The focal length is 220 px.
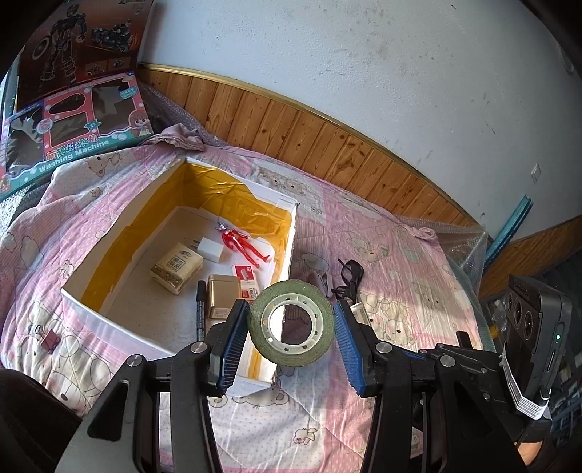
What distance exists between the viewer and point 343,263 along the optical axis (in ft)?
1.647

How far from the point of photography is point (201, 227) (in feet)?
1.349

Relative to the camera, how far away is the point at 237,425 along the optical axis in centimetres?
21.2

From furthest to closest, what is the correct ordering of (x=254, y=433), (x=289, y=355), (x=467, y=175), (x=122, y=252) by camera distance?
(x=467, y=175) > (x=122, y=252) > (x=254, y=433) > (x=289, y=355)

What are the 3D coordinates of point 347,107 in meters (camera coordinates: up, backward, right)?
(0.440, -0.591, 0.178)

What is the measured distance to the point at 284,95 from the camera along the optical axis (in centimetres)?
57.5

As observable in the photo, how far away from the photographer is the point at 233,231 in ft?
1.398

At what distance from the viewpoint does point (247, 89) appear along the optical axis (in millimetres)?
554

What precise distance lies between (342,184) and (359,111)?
27.8cm

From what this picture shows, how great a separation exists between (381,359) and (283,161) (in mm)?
741

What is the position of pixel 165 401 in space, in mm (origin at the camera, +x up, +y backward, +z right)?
(-193, -195, -156)

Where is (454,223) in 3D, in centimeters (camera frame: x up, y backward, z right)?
(11.2, -85.2, 78.1)

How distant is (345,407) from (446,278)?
714mm

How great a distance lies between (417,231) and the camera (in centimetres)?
85.3

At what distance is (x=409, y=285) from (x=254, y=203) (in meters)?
0.499

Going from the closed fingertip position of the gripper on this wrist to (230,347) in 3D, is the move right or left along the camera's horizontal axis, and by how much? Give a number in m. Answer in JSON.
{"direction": "left", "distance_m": 0.024}

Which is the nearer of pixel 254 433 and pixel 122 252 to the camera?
pixel 254 433

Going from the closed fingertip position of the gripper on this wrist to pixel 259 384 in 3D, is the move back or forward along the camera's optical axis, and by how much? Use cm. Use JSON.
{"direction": "forward", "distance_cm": 3.2}

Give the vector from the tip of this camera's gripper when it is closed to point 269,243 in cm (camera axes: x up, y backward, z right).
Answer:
(4.1, -32.2, -4.4)

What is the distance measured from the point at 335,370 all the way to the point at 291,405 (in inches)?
3.93

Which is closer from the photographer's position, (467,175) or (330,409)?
(330,409)

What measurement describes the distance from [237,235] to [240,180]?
0.108 metres

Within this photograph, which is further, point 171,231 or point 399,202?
point 399,202

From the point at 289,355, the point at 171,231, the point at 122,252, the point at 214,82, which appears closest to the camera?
the point at 289,355

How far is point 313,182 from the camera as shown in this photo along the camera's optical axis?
74.5cm

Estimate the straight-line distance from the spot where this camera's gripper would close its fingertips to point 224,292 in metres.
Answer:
0.190

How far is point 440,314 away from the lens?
0.561 metres
